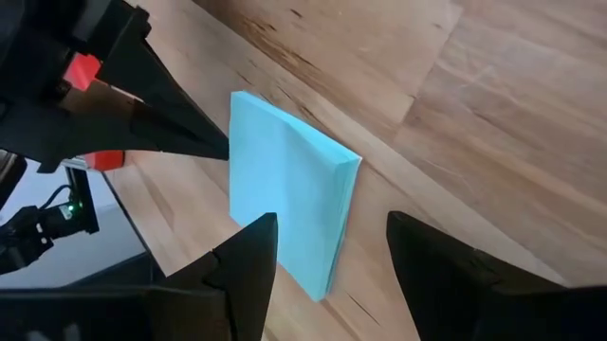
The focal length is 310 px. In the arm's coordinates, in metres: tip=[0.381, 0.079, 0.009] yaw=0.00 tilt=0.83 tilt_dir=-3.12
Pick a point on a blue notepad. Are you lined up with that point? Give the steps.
Blue notepad: pixel (294, 169)
Where the gripper would land if it went straight down: (363, 209)
Offset right in the image ≈ -0.034 m
Offset up in the image ≈ 0.009 m
Image right, in the arm's axes = (cos(yaw), sin(yaw)) = (cos(0.00), sin(0.00)) = (1.000, 0.000)
Image up, in the arm's axes = (-sin(yaw), cos(yaw)) = (0.000, 1.000)
Move = offset right × image right + offset up × image up = -0.034 × (1.000, 0.000) + 0.009 × (0.000, 1.000) = (-0.034, 0.009) m
Goal = tip + move = (0.381, 0.079) + (-0.034, 0.009) = (0.347, 0.088) m
Length of the move = √((-0.034)² + 0.009²) = 0.035 m
Lined up (within 0.02 m)? 0.035 ≥ 0.02, so no
